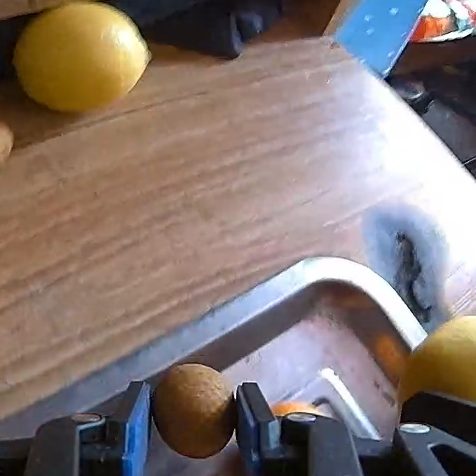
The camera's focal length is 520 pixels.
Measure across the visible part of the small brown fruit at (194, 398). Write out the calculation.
Real size ≈ 2.7 cm
Edges: (194, 364), (194, 458)
Size in pixels = 458 - 364 = 94 px
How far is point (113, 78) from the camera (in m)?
0.221
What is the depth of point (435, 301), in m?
0.246
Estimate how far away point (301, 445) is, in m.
0.105
